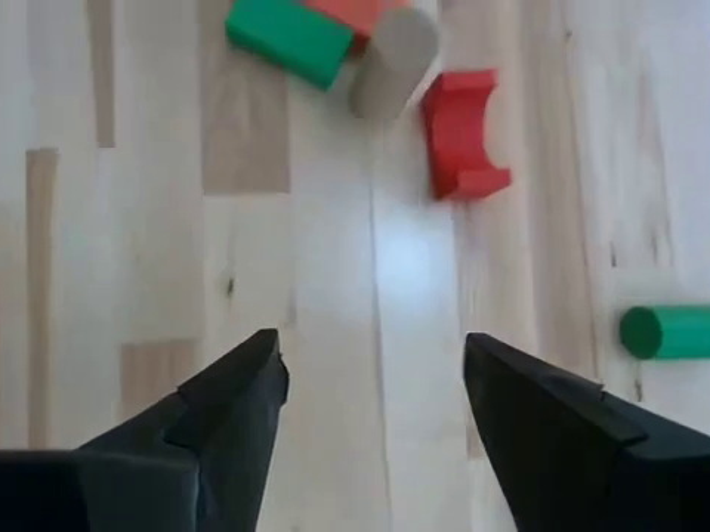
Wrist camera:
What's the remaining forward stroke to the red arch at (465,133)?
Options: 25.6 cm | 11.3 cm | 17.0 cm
17.0 cm

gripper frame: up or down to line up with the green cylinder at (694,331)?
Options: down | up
down

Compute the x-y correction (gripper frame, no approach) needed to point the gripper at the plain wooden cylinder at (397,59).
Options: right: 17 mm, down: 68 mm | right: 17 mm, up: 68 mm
right: 17 mm, up: 68 mm

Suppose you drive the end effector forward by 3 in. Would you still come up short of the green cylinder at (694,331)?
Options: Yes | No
Yes

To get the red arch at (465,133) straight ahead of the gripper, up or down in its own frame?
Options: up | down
up

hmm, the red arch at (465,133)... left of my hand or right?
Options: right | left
right

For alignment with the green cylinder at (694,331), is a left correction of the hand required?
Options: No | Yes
No

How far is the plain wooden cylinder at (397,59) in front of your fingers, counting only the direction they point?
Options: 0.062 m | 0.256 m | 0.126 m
0.126 m

